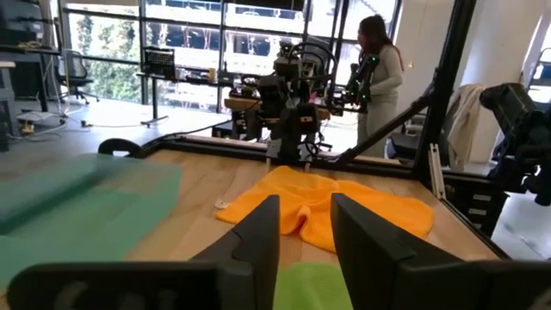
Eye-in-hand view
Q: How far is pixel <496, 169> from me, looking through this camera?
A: 0.75m.
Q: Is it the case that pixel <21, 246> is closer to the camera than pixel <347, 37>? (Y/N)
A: Y.
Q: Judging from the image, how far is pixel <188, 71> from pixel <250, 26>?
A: 1.09m.
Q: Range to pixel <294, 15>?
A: 3.86m.
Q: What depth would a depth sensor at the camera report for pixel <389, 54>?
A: 1.96m.
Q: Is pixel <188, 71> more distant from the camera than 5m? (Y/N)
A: N.
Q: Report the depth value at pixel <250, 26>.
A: 3.90m.
